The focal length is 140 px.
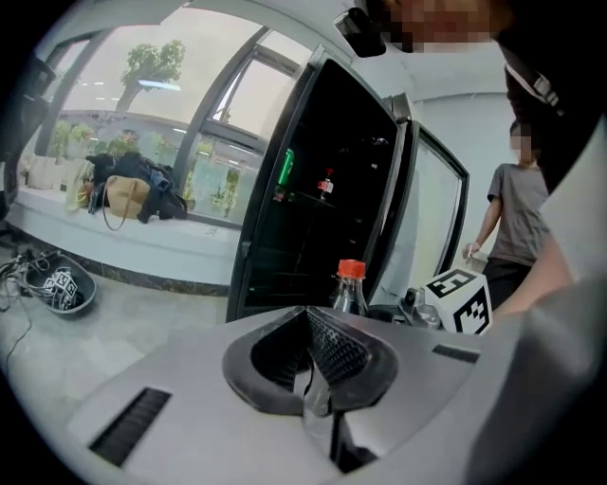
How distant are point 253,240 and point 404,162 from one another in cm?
51.0

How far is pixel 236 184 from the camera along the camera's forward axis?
1.009m

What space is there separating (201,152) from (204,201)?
364mm

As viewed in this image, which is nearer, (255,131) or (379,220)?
(379,220)

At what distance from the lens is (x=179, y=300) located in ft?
2.060

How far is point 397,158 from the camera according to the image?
381 mm

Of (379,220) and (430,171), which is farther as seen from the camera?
(430,171)

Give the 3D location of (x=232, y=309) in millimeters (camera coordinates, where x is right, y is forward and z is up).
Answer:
(-146, 259, -143)

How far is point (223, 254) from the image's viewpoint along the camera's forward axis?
0.768 meters

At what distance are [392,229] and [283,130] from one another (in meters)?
0.423

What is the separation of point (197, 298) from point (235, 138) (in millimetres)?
1104

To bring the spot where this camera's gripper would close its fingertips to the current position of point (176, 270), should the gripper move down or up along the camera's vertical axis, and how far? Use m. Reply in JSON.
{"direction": "down", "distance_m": 0.123}

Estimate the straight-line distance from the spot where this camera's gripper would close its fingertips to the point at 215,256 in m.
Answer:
0.826

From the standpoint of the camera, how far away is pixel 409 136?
1.165 ft

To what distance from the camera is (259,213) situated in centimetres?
23.8

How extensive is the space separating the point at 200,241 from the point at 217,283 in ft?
0.941

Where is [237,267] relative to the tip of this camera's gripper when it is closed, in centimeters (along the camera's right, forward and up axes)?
(-12.9, 13.4, 0.2)

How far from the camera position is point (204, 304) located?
2.294 feet

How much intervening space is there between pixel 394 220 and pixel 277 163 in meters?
0.397

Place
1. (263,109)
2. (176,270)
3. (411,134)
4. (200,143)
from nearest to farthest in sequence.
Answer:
(411,134) → (176,270) → (200,143) → (263,109)

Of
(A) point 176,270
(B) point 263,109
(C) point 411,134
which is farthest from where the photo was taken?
(B) point 263,109

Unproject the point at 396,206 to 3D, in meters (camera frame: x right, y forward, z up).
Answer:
(0.304, 0.416, 0.108)

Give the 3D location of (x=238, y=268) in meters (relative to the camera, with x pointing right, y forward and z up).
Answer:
(-0.119, 0.244, -0.053)

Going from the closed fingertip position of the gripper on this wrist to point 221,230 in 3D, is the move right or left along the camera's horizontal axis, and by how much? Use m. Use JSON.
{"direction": "left", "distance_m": 0.581}

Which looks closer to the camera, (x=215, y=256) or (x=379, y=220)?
(x=379, y=220)

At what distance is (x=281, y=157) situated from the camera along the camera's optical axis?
0.232m

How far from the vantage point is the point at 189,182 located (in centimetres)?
81.8
